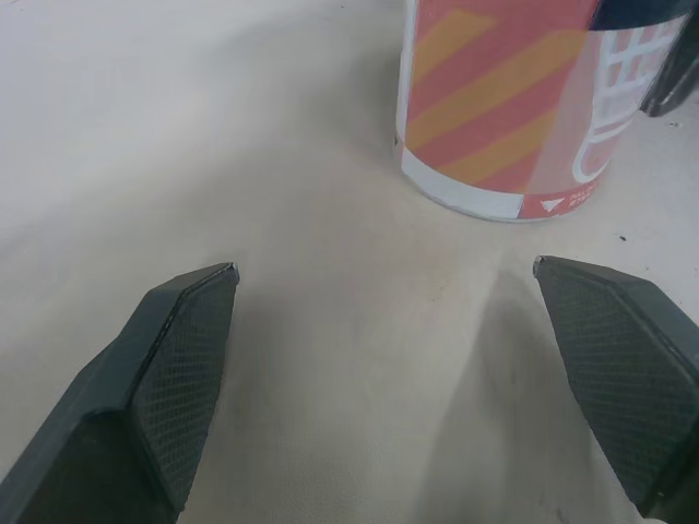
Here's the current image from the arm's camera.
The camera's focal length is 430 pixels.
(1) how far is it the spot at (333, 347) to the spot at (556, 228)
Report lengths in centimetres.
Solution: 7 cm.
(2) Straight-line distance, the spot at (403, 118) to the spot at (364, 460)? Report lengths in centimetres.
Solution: 9 cm.
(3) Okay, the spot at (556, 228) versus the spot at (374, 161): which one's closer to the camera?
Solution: The spot at (556, 228).
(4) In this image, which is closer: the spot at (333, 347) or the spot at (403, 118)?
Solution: The spot at (333, 347).
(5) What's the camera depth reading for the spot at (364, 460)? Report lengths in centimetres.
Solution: 8 cm.
